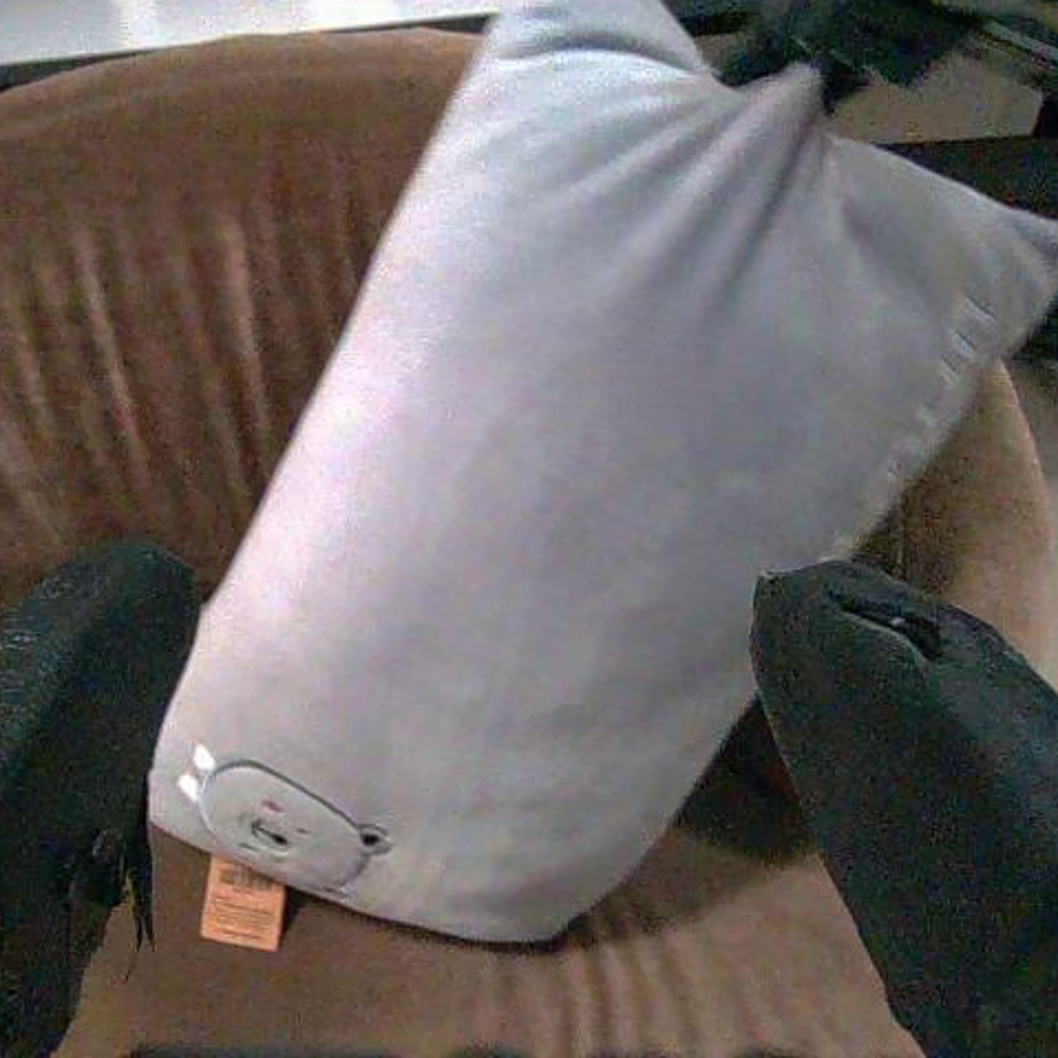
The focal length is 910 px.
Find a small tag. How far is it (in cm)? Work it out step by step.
Position in the image: (241, 902)
Endpoints: (203, 896), (283, 913)
Span in pixels = √((283 - 203)² + (913 - 896)²) = 82 px
Real span ≈ 4.5 cm
Depth = focal length · real span / span in pixels = 910 · 4.5 / 82 = 49.9 cm
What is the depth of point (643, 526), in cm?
35.8
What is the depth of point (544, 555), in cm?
36.9
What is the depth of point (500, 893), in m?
0.44
